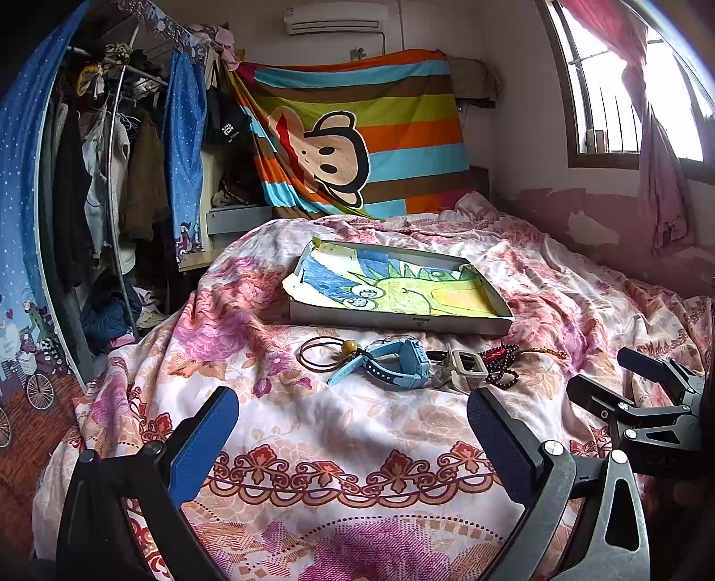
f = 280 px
<question>Along the viewing direction, how far away is the shallow tray at pixel <402, 323>? A rough figure will do.</question>
<answer>0.38m</answer>
<question>What's the 3D distance the shallow tray at pixel <402, 323> to the blue watch at pixel <393, 362>? A rough figure will do.</question>
<answer>0.07m</answer>
<question>What's the camera depth reading for the blue watch at pixel <393, 362>? A rough figure will do.</question>
<answer>0.32m</answer>
<question>need distance the floral bedspread at pixel <340, 429> to the yellow bead at pixel <350, 345>
A rough figure will do.</question>
<answer>0.12m</answer>
<question>Compare the spot at <335, 216> with the yellow bead at pixel <350, 345>: which one is closer to the camera?</question>
<answer>the yellow bead at pixel <350, 345></answer>
<question>Looking at this photo, what's the depth of the floral bedspread at pixel <340, 429>? A rough figure will do.</question>
<answer>0.20m</answer>
